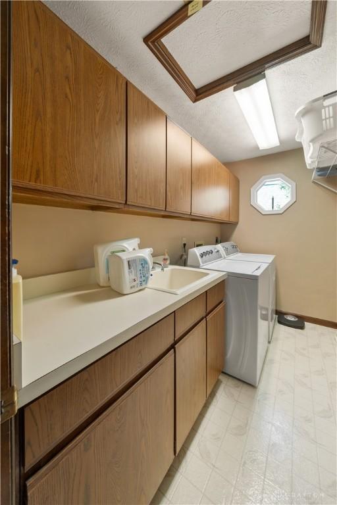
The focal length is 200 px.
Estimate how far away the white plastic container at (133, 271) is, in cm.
113.0
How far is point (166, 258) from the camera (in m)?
1.818
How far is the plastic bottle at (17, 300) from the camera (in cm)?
54.0
